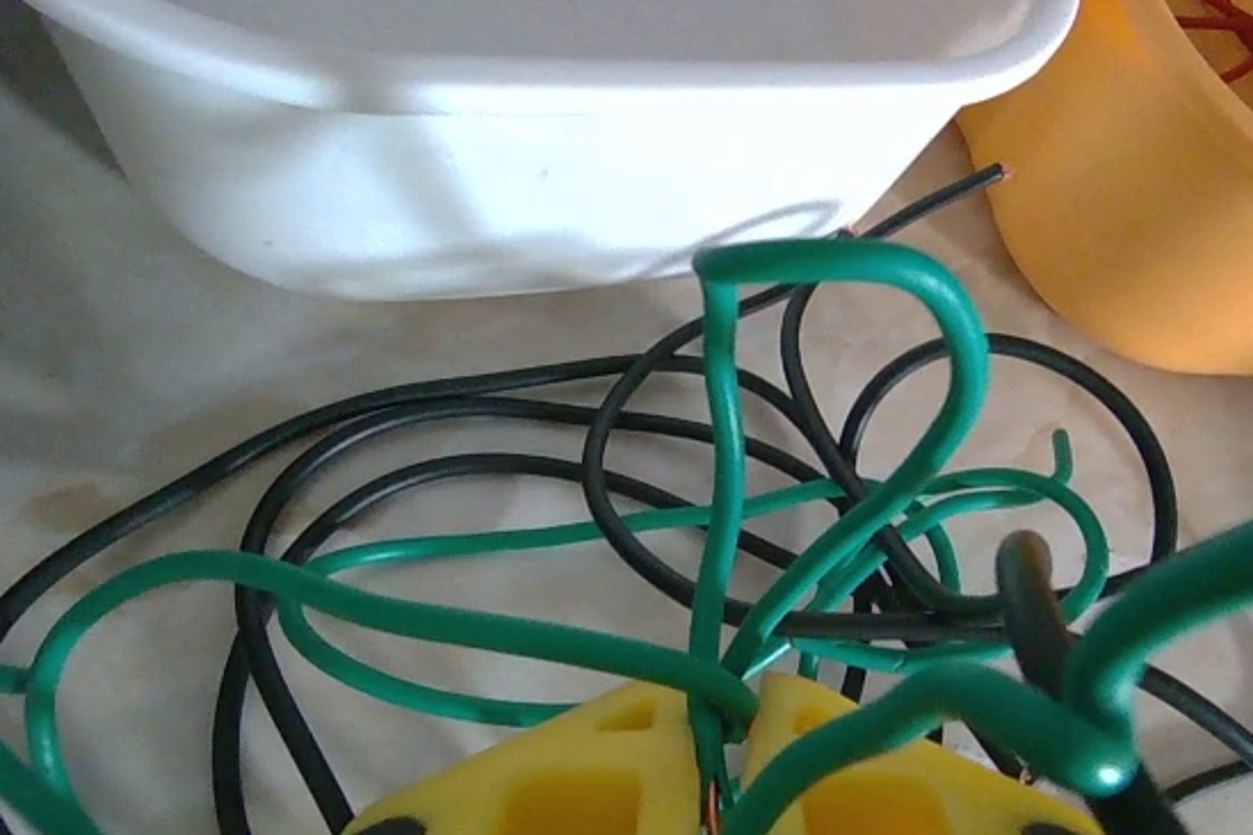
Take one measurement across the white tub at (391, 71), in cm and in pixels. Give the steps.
True size ≈ 12.8 cm
Opposite edges: (74, 71), (1032, 71)
Size in pixels = 1032 − 74 = 958 px
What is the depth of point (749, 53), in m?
0.205
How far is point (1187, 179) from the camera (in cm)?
15.9
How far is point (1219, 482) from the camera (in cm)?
19.4
